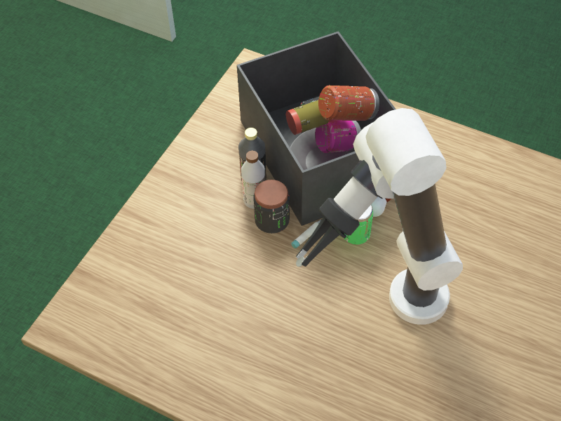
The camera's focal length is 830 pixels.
depth order the bottle at (x=305, y=118) vs point (x=282, y=45) - farther: Point (x=282, y=45).
Euclidean distance the jar at (x=271, y=206) to the bottle at (x=305, y=118): 0.8 feet.
point (x=231, y=83) z distance from camera: 8.0 feet.
point (x=262, y=99) depth (from camera): 7.6 feet.
point (x=240, y=146) range from camera: 7.0 feet.
range the marker at (x=304, y=235) to point (x=231, y=83): 1.9 feet.
Distance (point (x=240, y=146), point (x=304, y=70)): 1.1 feet.
the jar at (x=271, y=206) camera distance: 6.7 feet.
